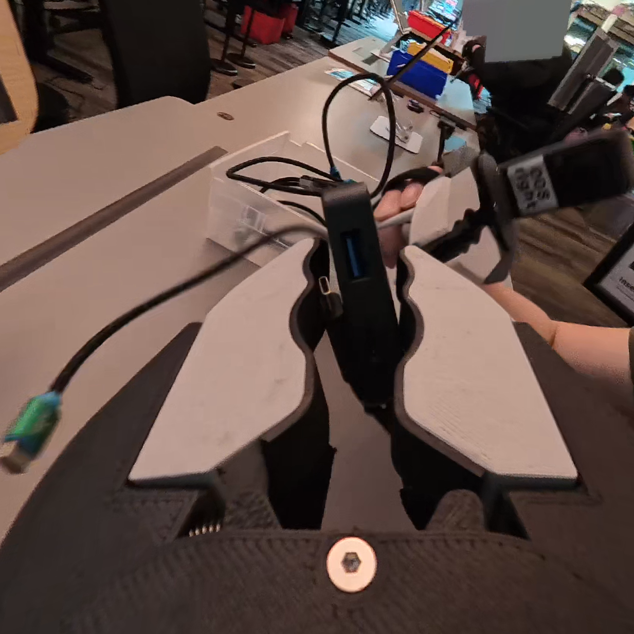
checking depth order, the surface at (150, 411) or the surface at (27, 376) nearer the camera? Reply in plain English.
The surface at (150, 411), by the look of it.
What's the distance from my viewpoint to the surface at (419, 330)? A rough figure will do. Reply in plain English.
Looks like 9cm.
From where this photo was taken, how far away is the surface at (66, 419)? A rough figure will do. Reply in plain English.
Around 34cm.
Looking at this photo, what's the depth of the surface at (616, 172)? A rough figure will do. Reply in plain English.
Close to 23cm.
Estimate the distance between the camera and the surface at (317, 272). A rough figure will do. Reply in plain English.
12cm, roughly.
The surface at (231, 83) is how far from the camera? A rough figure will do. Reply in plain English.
It's about 301cm away.
